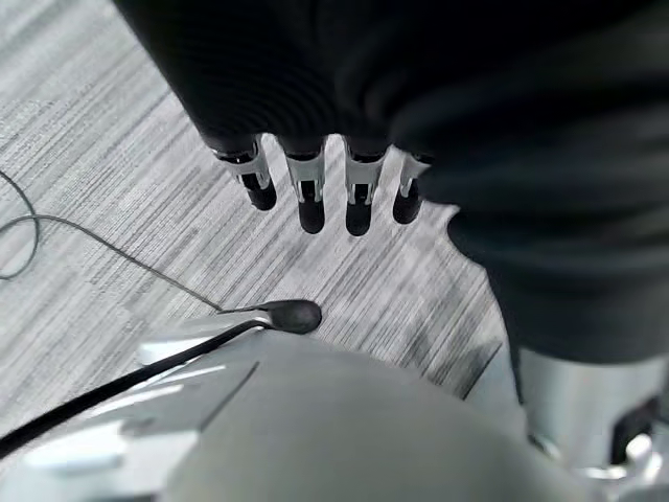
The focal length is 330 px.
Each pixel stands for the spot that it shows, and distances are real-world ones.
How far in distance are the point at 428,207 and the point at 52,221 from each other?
0.602 meters

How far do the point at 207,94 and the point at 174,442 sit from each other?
0.467 ft

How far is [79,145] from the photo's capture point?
512 millimetres

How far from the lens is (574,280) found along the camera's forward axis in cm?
6.2

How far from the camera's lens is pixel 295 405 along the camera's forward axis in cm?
16.4

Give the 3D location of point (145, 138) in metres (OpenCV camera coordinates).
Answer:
(-0.314, -0.210, 0.527)

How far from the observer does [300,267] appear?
0.543 metres

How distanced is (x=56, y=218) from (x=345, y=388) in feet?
1.825

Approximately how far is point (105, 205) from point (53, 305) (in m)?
0.166

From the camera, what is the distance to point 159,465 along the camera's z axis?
13.1 centimetres

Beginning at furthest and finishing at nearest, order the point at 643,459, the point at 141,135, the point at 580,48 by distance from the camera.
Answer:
the point at 141,135 > the point at 643,459 > the point at 580,48

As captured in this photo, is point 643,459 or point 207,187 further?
point 207,187

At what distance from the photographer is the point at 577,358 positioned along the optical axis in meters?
0.081

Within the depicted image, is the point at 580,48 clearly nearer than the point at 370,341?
Yes

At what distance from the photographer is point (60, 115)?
514 mm

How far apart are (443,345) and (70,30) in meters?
0.815

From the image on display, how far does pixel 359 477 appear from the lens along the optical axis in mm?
125

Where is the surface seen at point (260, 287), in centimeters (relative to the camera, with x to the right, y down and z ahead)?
(-13.1, 2.9, 53.0)

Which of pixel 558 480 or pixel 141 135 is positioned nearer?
pixel 558 480

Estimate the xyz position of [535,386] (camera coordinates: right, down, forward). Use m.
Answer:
(0.071, 0.043, 0.120)

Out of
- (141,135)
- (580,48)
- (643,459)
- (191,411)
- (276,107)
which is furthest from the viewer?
(141,135)

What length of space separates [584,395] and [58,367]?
2.048 feet

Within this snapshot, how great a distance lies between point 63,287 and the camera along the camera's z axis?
49.0cm
